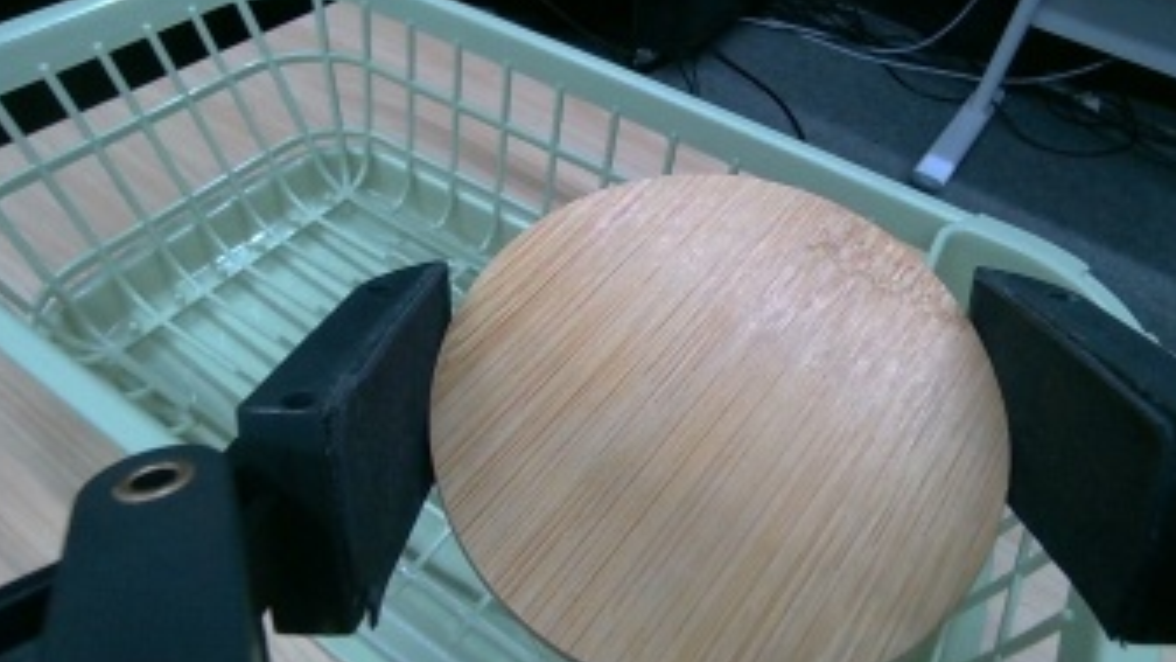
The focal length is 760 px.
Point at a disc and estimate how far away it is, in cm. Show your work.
Position in the image: (722, 418)
Edges: (432, 427), (1006, 427)
Size in the image = 1006 - 432 = 574 px
Real size ≈ 6.1 cm
Distance from the camera = focal length · real size / size in the image = 760 · 6.1 / 574 = 8.1 cm
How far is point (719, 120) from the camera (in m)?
0.32
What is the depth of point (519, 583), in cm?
7.1
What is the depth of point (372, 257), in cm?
40.8
